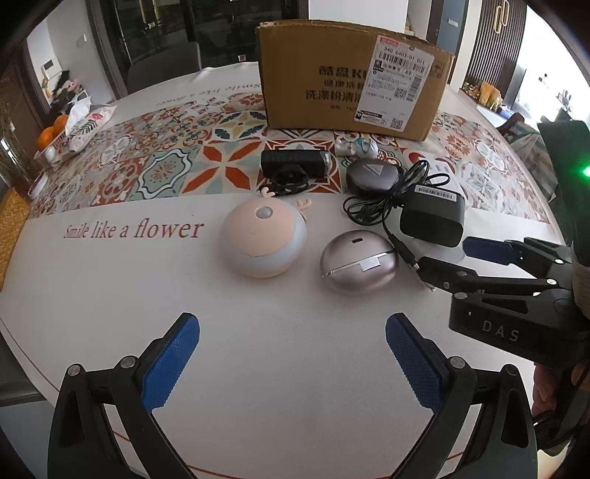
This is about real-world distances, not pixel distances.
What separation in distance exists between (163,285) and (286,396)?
0.468 feet

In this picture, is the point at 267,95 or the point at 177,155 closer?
the point at 267,95

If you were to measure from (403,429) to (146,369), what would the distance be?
17.8 cm

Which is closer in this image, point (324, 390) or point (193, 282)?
point (324, 390)

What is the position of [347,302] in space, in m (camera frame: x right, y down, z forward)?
(0.044, 0.041, 0.172)

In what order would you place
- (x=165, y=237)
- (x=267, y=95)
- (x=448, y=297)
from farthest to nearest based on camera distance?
(x=267, y=95) → (x=165, y=237) → (x=448, y=297)

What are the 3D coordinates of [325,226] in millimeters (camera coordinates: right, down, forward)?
(30, -22, 206)

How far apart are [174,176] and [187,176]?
0.070ft

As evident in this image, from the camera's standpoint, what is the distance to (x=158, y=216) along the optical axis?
222 millimetres

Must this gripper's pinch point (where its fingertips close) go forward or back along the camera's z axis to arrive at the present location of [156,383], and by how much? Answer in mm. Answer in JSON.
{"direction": "back", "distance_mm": 68}

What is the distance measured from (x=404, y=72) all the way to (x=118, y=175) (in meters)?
0.429

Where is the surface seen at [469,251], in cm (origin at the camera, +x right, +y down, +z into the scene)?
(16.2, 0.1, 16.1)

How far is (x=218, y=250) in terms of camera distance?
0.650 ft

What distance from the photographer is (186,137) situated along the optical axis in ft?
0.979

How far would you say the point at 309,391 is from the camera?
0.141 m

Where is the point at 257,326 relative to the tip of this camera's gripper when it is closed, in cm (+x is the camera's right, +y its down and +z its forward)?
(-2.6, 2.3, 3.5)

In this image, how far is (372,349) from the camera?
6.04 inches

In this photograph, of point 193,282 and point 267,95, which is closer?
point 193,282

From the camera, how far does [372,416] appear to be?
0.128 metres

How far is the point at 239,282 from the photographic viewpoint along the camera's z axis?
18.3 centimetres

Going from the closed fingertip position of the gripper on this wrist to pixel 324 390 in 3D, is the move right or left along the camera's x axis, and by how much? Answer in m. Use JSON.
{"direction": "right", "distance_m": 0.023}

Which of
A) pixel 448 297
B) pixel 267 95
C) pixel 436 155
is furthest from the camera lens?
pixel 436 155

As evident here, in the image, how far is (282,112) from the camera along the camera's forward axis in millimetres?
257

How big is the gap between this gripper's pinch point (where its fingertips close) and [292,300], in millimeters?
44

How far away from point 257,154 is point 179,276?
0.170 metres

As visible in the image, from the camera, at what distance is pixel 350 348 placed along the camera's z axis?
155mm

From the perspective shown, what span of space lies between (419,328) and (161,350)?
179 mm
